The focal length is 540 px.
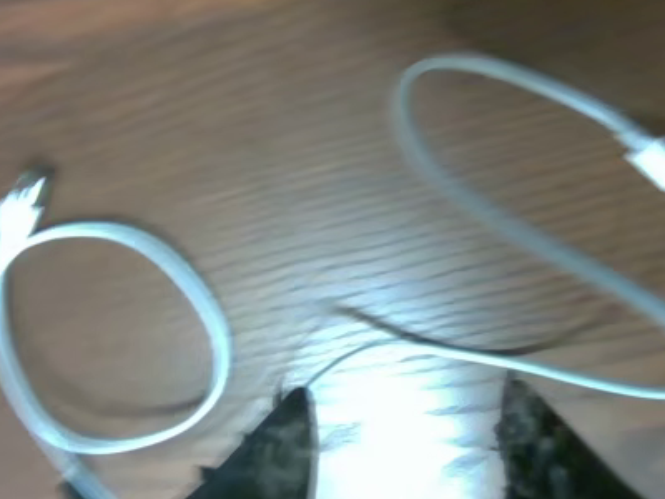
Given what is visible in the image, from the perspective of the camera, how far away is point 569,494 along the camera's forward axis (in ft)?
0.195

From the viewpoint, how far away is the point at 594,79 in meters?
0.168

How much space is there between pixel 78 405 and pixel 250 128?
144 mm

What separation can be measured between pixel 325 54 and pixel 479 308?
106 millimetres

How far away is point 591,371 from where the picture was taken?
0.635ft

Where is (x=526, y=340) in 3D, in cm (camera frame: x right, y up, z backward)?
(7.3, -3.4, -19.6)

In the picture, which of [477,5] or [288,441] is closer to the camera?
[288,441]

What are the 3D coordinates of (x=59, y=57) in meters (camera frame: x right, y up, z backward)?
(-0.098, 0.069, -0.206)

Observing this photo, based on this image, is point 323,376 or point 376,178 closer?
point 376,178

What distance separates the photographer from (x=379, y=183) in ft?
0.633

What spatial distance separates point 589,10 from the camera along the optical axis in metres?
0.164

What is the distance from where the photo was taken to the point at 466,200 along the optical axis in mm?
188

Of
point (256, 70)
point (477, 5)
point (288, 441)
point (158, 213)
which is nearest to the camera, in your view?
point (288, 441)

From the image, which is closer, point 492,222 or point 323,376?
point 492,222

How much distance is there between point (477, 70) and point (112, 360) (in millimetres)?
185

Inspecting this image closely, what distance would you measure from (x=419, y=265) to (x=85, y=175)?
0.131 m

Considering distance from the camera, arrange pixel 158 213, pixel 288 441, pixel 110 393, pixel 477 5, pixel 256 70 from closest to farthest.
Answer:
pixel 288 441
pixel 477 5
pixel 256 70
pixel 158 213
pixel 110 393

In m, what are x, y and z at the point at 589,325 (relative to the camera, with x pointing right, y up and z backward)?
(0.095, -0.028, -0.189)

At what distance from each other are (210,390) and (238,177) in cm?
9.0

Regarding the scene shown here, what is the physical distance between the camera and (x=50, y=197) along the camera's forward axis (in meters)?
0.222

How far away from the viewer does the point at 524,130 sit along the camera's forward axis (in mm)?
177

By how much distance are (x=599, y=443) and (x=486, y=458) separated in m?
0.045

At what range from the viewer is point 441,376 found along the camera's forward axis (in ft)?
0.679
